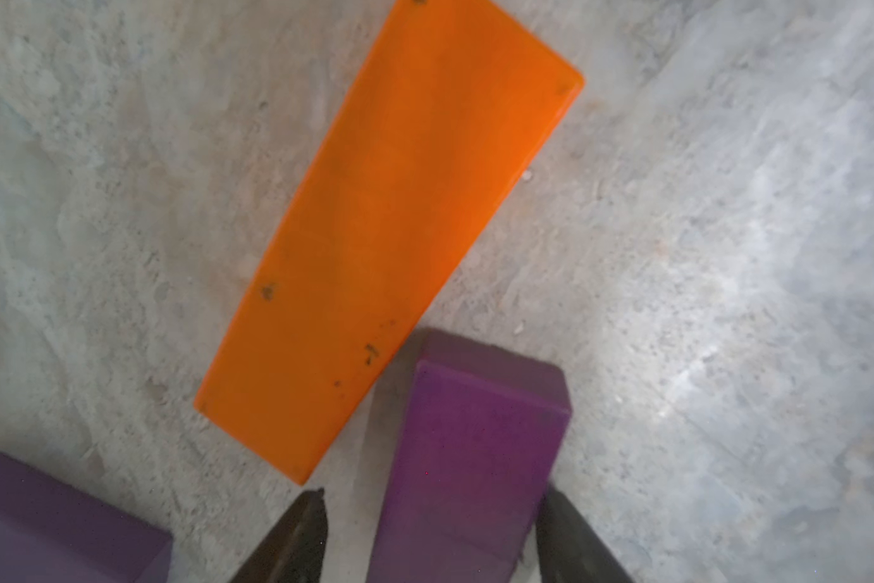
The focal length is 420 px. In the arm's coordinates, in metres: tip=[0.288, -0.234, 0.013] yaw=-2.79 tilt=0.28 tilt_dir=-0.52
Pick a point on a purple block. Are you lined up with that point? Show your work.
Purple block: pixel (486, 463)
Going straight down, the gripper lands at: (436, 499)
Offset right in the picture ≈ 0.012 m
Offset up in the picture ≈ 0.021 m
Picture right, in the arm's axes = (cos(yaw), sin(yaw)) = (cos(-2.79), sin(-2.79)) = (-0.939, -0.344)
Picture up, in the arm's axes = (-sin(yaw), cos(yaw)) = (0.344, -0.939)
Move = offset right × picture right + offset up × picture up = 0.012 × (-0.939, -0.344) + 0.021 × (0.344, -0.939) = (-0.004, -0.024) m
Goal = tip + move = (0.288, -0.234) + (-0.004, -0.024) = (0.284, -0.258) m
Length of the move = √((-0.004)² + (-0.024)²) = 0.024 m
Lined up (within 0.02 m)? 0.024 ≥ 0.02, so no
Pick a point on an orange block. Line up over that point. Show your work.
Orange block: pixel (461, 97)
Going straight down, the gripper lands at: (436, 499)
Offset right in the picture ≈ 0.007 m
Offset up in the picture ≈ 0.080 m
Picture right, in the arm's axes = (cos(yaw), sin(yaw)) = (cos(-2.79), sin(-2.79)) = (-0.939, -0.344)
Picture up, in the arm's axes = (-sin(yaw), cos(yaw)) = (0.344, -0.939)
Move = offset right × picture right + offset up × picture up = 0.007 × (-0.939, -0.344) + 0.080 × (0.344, -0.939) = (0.021, -0.078) m
Goal = tip + move = (0.288, -0.234) + (0.021, -0.078) = (0.309, -0.312) m
Length of the move = √(0.021² + (-0.078)²) = 0.081 m
Lined up before moving (within 0.02 m)? 0.081 ≥ 0.02, so no
